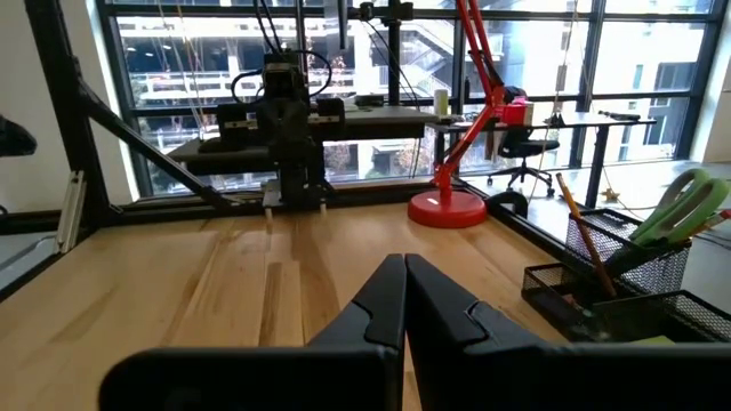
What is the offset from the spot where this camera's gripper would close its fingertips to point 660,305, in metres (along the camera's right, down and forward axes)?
(0.270, 0.077, 0.250)

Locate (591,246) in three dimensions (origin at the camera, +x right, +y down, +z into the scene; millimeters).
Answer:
(241, 43, 410)

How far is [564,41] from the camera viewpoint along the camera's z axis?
3.668 meters

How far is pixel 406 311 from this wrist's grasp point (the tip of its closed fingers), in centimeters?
2.8

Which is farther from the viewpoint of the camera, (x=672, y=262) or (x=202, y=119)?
(x=202, y=119)

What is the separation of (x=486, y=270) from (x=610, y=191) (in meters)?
3.568

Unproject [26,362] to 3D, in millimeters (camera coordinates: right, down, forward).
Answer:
(-326, 146, 348)

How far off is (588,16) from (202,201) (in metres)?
4.253

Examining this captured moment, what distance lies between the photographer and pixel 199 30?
302.6cm

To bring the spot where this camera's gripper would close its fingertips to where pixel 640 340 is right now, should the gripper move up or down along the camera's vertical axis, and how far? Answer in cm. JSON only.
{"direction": "down", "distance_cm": 11.3}

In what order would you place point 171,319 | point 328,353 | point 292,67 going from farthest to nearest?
point 292,67 → point 171,319 → point 328,353

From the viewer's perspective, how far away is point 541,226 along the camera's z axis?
2.005ft

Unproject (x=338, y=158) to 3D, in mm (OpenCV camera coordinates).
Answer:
(-316, -455, 3487)

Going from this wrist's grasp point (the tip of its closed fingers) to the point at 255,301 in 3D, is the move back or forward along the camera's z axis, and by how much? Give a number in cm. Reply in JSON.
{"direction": "forward", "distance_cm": 33.3}

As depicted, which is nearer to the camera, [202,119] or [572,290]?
[572,290]

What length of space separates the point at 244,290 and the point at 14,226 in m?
0.511

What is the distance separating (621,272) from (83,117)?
2.624 ft

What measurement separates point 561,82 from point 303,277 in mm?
4040

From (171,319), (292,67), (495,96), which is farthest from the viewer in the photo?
(495,96)

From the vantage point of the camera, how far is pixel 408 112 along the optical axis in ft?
3.925

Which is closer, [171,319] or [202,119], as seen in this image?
[171,319]

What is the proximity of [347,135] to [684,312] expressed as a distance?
0.833m

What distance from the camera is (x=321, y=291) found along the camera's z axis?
462 millimetres

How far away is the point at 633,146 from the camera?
4.189 m

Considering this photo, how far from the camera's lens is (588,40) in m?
3.703

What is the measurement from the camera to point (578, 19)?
363.3 cm

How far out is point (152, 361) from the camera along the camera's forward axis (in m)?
0.034
